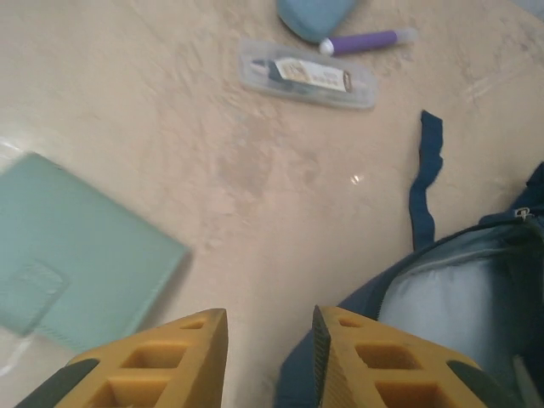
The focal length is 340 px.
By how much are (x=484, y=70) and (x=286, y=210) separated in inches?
14.21

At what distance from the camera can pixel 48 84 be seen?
0.716 ft

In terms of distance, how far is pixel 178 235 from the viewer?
220 mm

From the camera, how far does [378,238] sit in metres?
0.280

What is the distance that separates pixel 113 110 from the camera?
0.229 metres

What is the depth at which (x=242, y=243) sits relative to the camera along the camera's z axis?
0.769 ft

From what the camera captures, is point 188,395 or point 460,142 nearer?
point 188,395

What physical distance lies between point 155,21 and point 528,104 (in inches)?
18.53

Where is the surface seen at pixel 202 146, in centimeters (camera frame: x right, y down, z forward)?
(-4.9, -4.1, 24.6)

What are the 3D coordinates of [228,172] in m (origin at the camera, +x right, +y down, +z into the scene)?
(-0.031, -0.021, 0.247)

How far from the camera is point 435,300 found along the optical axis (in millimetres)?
258

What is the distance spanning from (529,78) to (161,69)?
49.9 cm

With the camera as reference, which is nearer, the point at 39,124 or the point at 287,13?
the point at 39,124

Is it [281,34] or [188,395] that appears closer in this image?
[188,395]

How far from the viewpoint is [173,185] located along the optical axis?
229 mm

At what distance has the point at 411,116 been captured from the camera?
34.5 cm

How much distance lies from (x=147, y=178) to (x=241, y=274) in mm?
91

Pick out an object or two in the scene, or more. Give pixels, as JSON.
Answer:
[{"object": "clear case", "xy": [307, 74]}]
